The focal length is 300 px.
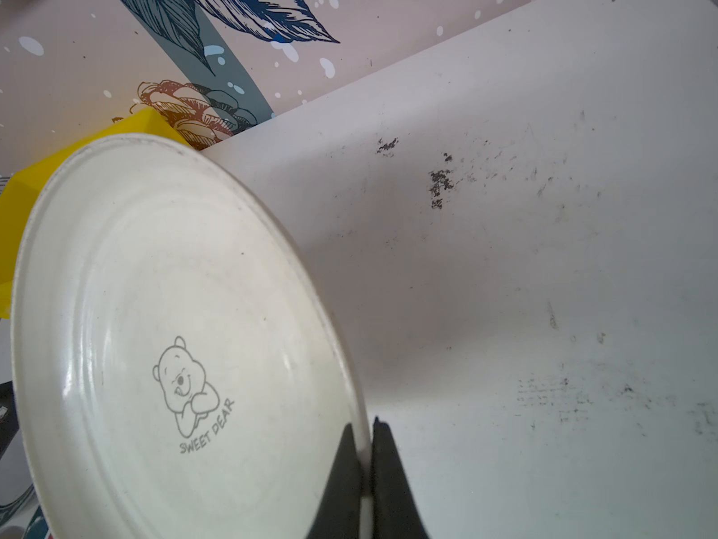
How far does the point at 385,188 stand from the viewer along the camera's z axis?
34.8 cm

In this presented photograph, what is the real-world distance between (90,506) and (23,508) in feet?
1.24

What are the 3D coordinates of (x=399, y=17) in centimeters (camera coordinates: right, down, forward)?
(5.4, -31.4, 39.5)

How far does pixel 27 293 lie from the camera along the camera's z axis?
153mm

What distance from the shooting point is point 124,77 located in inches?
17.77

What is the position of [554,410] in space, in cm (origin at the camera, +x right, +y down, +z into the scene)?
(14.1, 9.5, 21.4)

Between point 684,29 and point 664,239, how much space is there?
21.8 cm

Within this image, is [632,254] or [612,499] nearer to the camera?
[612,499]

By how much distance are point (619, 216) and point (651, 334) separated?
3.61 inches

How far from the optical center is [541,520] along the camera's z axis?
19.7 cm

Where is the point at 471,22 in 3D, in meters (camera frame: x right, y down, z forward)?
(0.153, -0.314, 0.401)

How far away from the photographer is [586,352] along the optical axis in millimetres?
219

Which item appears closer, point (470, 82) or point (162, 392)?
point (162, 392)

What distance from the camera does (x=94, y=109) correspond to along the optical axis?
0.49 metres

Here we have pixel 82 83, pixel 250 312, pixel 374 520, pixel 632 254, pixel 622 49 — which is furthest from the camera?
pixel 82 83

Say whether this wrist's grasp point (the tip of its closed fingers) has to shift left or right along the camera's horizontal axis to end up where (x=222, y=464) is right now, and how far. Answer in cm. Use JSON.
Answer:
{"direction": "left", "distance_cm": 6.1}

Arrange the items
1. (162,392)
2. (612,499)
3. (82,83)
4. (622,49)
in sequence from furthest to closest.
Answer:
(82,83)
(622,49)
(612,499)
(162,392)

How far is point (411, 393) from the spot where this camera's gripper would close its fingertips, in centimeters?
17.3

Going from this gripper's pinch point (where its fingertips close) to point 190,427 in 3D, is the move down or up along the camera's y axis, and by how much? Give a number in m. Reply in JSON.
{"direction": "down", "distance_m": 0.019}

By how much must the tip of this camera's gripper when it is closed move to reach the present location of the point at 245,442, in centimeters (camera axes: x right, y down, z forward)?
(-4.8, 1.8, 3.2)

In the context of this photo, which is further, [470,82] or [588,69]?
[470,82]

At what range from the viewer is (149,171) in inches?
4.81

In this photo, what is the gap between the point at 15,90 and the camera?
0.46m

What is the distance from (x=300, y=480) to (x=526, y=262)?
235mm

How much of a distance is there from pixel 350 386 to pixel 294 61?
0.48m

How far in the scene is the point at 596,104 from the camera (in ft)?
0.94
